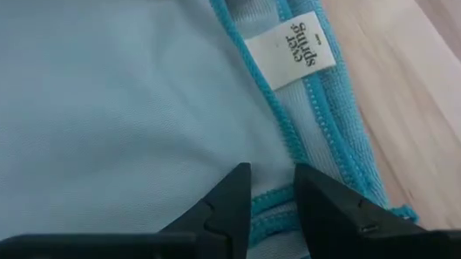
finger alignment to the small sewn label	right by 1.1 cm / up by 4.3 cm
forward fingertip travel left to the small sewn label	3.2 cm
